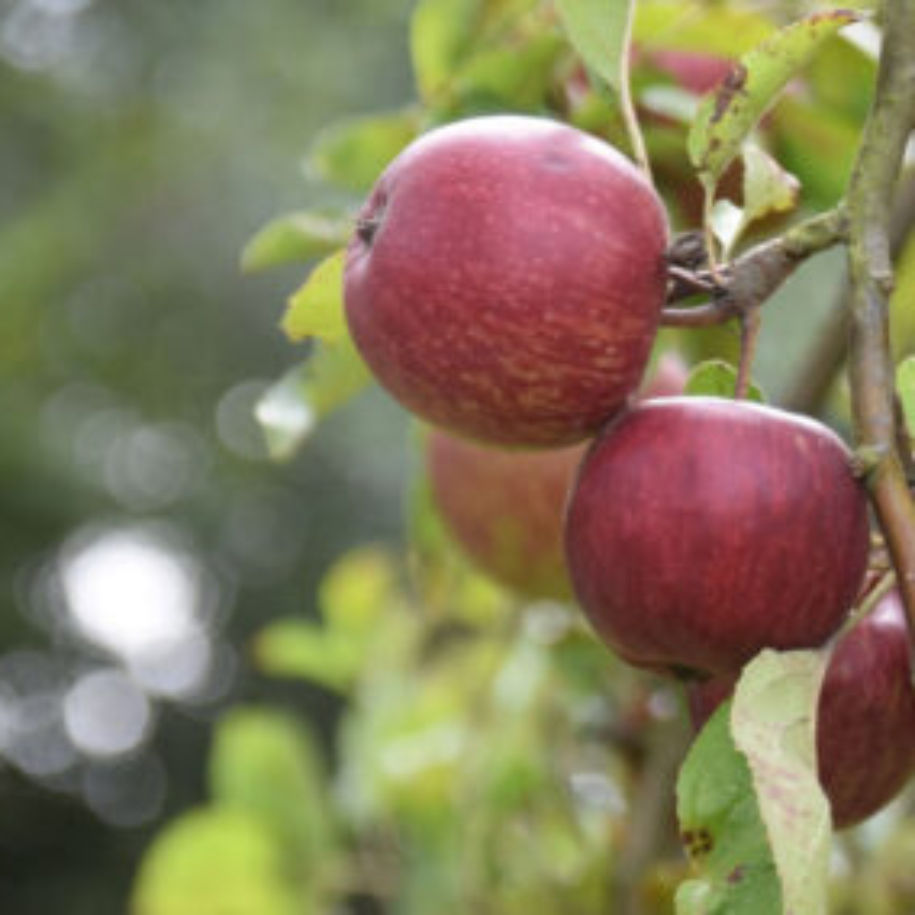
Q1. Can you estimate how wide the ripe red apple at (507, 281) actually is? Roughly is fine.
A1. My estimate is 7 cm.

